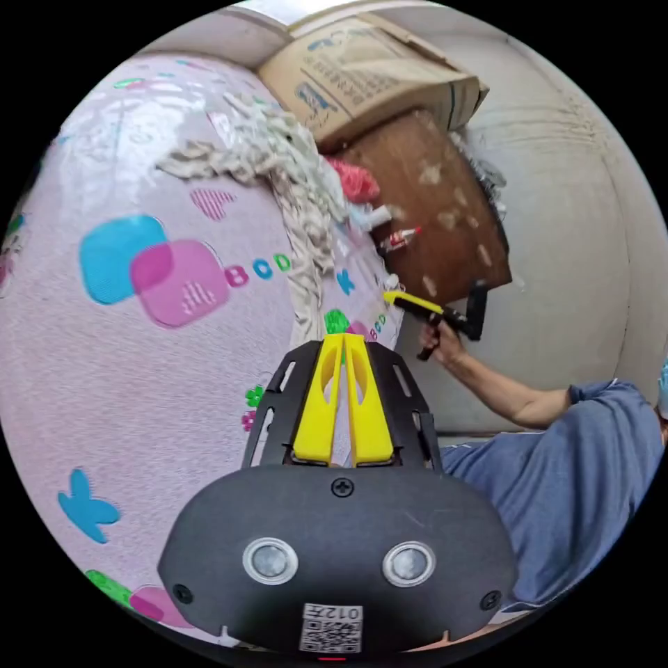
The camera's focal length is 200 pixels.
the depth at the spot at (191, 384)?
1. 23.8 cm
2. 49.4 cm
1. 23.8 cm
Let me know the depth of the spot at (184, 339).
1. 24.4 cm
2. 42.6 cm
1. 24.4 cm
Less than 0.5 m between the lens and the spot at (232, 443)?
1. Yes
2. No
1. Yes
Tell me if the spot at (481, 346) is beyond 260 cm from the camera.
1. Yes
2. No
2. No
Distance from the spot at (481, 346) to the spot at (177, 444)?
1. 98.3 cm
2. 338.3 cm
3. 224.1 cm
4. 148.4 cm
3. 224.1 cm
